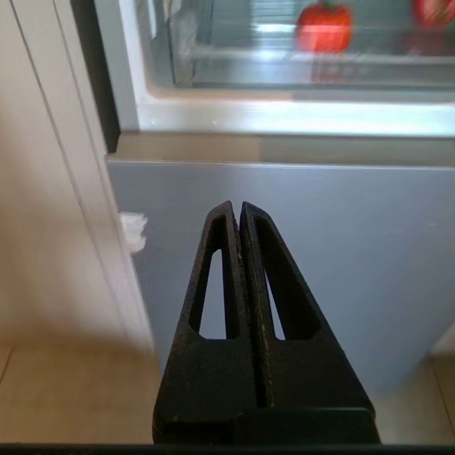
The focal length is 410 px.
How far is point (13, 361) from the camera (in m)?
1.173
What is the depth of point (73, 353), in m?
1.182
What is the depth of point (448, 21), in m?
0.540
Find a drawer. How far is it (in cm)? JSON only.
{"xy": [346, 62], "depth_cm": 54.7}
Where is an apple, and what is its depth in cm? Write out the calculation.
Pixel: (323, 28)
Edges: (297, 24), (351, 32)
Size in pixels = √((351 − 297)² + (32 − 24)²) = 55 px
True size ≈ 7.2 cm
Depth = focal length × true size / size in pixels = 410 × 7.2 / 55 = 53.7 cm
